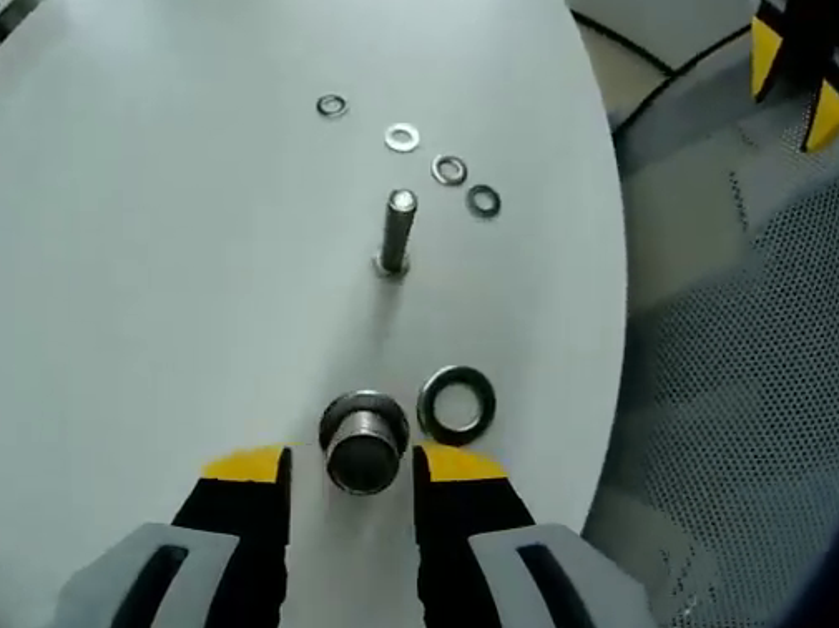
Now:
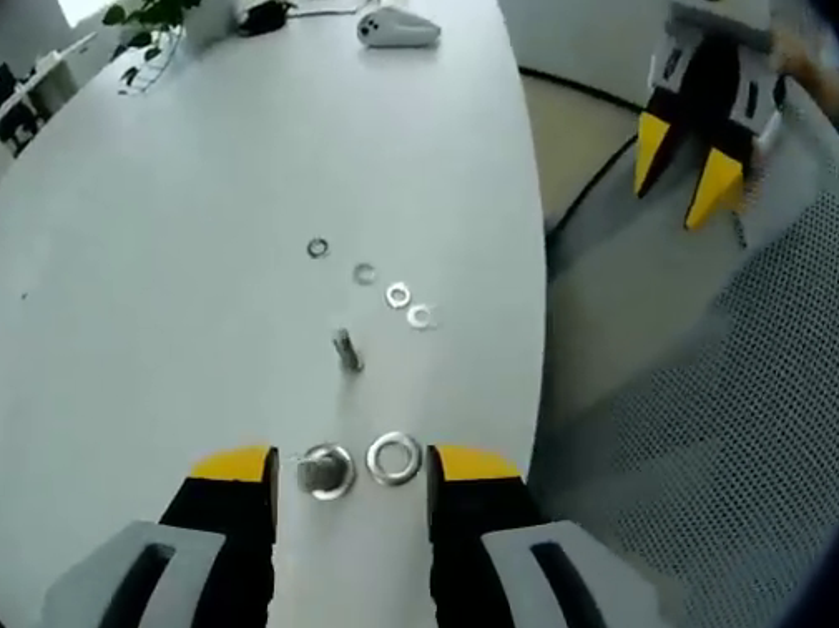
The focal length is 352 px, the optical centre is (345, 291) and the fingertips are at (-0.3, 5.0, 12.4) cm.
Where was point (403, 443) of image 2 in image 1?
[467, 382]
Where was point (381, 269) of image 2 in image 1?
[421, 135]
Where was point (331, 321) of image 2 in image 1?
[355, 200]
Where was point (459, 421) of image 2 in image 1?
[540, 346]
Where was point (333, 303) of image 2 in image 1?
[356, 175]
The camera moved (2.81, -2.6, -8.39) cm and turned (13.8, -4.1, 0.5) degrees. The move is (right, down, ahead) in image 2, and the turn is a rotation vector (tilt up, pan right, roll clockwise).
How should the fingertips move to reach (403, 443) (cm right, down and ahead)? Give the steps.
In image 1: (467, 382)
Lens distortion: small
Without the rotation = (467, 382) rotated by (-13.8, 4.1, -0.5) degrees = (512, 484)
Disparity in x = 512 - 403 = 109 px
Pixels from centre = 512 - 345 = 167 px
Depth = (focal length * move right - pixels from centre * move ahead) / disparity = (352 * 2.81 - 167 * (-8.39)) / 109 = (989.12 - (-1401.13)) / 109 = 2390.25 / 109 = 21.9 cm
Right of the camera: about 3.9 cm
Down from the camera: about 10.2 cm
Offset = (right, down, depth) - fingertips = (3.9, 10.2, 21.9) - (-0.3, 5.0, 12.4) = (4.2, 5.2, 9.5) cm
Between the fingers? no
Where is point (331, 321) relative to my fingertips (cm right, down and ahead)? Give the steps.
In image 1: (355, 200)
Lens distortion: small
Without the rotation = (355, 200) rotated by (-13.8, 4.1, -0.5) degrees = (379, 286)
Disparity in x = 379 - 331 = 48 px
Pixels from centre = 379 - 345 = 34 px
Depth = (focal length * move right - pixels from centre * move ahead) / disparity = (352 * 2.81 - 34 * (-8.39)) / 48 = (989.12 - (-285.26)) / 48 = 1274.38 / 48 = 26.5 cm
Right of the camera = (x - centre x) * depth / focal length = (331 - 345) * 26.5 / 352 = -1.1 cm
Down from the camera = (y - centre y) * depth / focal length = (321 - 291) * 26.5 / 352 = 2.3 cm
Offset = (right, down, depth) - fingertips = (-1.1, 2.3, 26.5) - (-0.3, 5.0, 12.4) = (-0.8, -2.7, 14.1) cm
Between the fingers? no
